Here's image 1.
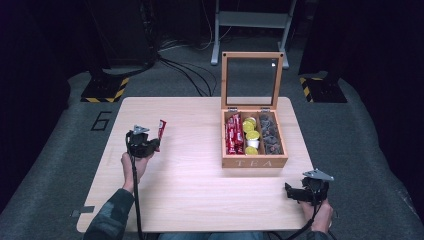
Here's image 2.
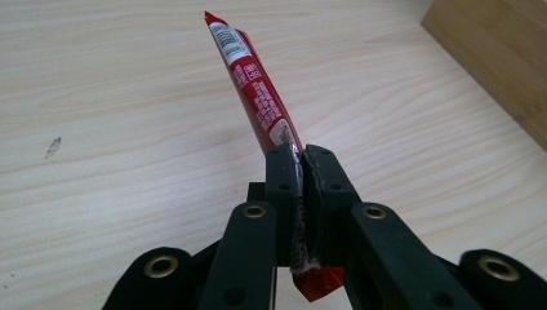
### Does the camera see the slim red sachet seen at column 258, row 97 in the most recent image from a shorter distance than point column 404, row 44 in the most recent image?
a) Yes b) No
a) Yes

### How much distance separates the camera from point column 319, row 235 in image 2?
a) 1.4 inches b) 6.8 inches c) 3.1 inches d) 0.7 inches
c) 3.1 inches

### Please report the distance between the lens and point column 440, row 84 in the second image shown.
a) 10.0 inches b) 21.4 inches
a) 10.0 inches

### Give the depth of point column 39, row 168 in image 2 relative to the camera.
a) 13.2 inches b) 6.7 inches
b) 6.7 inches

